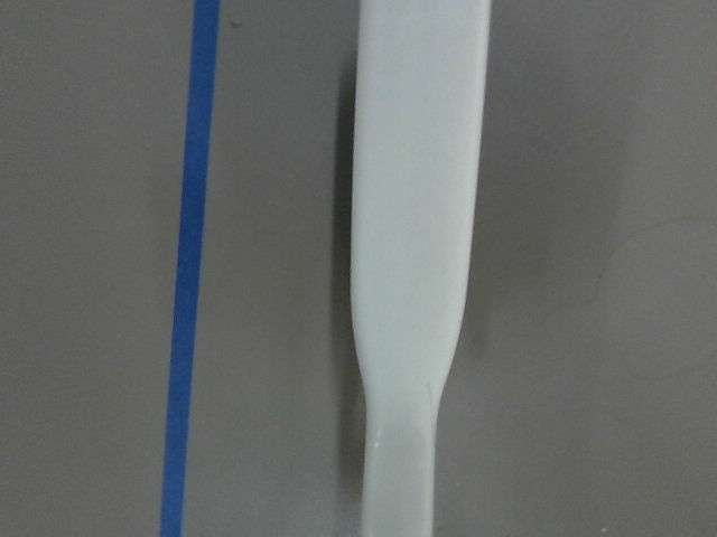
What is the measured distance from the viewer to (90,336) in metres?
0.234

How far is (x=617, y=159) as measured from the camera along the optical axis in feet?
0.744

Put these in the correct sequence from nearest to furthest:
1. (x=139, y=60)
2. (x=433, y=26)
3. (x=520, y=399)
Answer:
(x=433, y=26), (x=139, y=60), (x=520, y=399)

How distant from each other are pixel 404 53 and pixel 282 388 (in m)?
0.152

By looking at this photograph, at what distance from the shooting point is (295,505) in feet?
0.803

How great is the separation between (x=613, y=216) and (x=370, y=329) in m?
0.124

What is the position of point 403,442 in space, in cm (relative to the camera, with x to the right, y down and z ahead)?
(1.7, 6.8, 19.9)

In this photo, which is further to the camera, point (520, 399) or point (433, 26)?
point (520, 399)

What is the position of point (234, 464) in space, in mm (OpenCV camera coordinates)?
(-59, 93, 242)

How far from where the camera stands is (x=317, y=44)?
0.219 meters

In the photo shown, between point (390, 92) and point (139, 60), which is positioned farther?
point (139, 60)

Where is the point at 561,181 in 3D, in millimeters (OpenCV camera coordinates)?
(89, -37, 228)

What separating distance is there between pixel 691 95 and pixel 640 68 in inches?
1.02

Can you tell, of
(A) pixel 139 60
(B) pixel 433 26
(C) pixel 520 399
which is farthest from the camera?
(C) pixel 520 399

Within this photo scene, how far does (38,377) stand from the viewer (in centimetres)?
23.6

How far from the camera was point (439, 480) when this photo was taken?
0.244 meters

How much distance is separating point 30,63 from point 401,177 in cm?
16.9

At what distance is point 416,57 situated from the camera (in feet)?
0.572

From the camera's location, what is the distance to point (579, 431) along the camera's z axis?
242 millimetres

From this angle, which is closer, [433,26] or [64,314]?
[433,26]

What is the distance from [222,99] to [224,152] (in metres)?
0.023

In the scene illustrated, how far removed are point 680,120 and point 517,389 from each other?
5.47 inches

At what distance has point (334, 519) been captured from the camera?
9.67 inches
